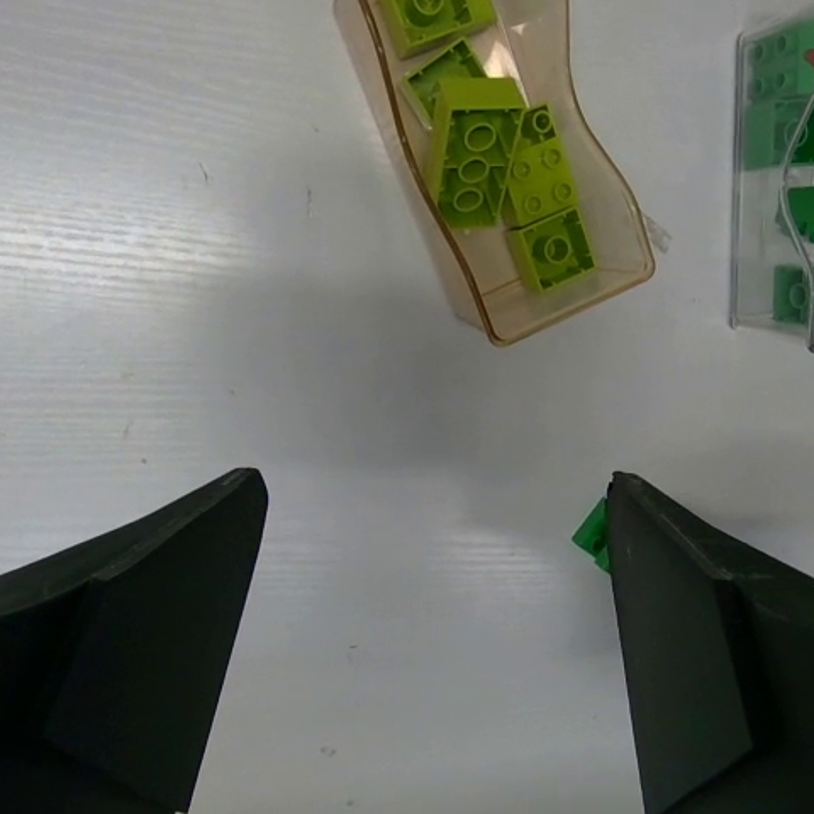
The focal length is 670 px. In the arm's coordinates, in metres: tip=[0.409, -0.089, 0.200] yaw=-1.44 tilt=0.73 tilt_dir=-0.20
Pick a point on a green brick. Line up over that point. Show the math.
Green brick: pixel (477, 111)
Where the gripper would land: (332, 372)
Gap right in the picture ≈ 0.051 m
Gap up in the picture ≈ 0.109 m
Picture right, in the arm's axes = (cos(yaw), sin(yaw)) = (cos(-1.44), sin(-1.44)) = (0.130, -0.991)
Picture up, in the arm's axes = (-sin(yaw), cos(yaw)) = (0.991, 0.130)
Move = gap right × picture right + gap up × picture up = 0.051 × (0.130, -0.991) + 0.109 × (0.991, 0.130) = (0.115, -0.036) m
Goal = tip + move = (0.409, -0.089) + (0.115, -0.036) = (0.524, -0.125) m
Length of the move = √(0.115² + (-0.036)²) = 0.121 m
Already lined up (within 0.02 m)? 0.121 ≥ 0.02, so no
